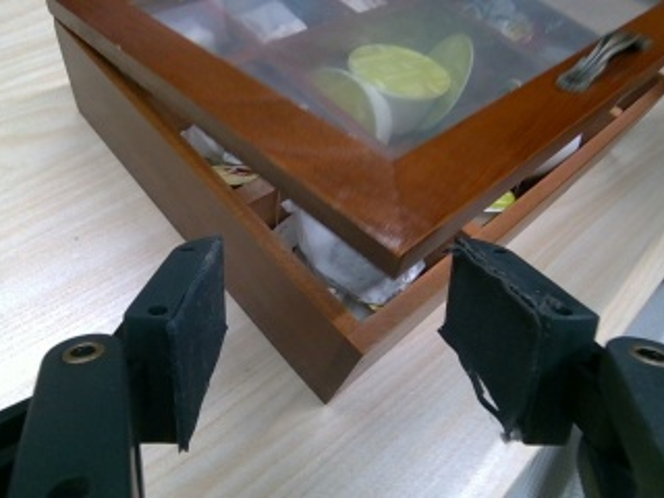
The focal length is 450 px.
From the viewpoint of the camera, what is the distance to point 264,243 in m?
0.140

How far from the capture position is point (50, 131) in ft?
0.700

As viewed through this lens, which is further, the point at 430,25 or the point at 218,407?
the point at 430,25

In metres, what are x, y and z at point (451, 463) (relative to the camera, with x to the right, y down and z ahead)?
(0.043, 0.077, 0.165)

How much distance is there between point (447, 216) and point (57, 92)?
9.10 inches

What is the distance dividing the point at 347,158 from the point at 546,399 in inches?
2.38

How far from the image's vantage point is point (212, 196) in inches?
5.91

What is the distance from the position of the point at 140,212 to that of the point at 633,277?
0.807 ft

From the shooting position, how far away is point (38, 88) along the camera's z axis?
0.748ft

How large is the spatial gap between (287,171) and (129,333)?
47 millimetres

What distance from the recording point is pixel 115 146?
206mm

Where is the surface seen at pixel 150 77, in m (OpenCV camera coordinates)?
(-0.059, -0.055, 0.141)

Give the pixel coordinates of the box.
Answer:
(173,177)

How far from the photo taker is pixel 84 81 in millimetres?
196

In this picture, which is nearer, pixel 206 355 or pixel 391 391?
pixel 206 355

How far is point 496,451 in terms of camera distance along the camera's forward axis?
171 millimetres

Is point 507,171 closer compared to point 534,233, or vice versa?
point 507,171

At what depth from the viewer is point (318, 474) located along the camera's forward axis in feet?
0.500
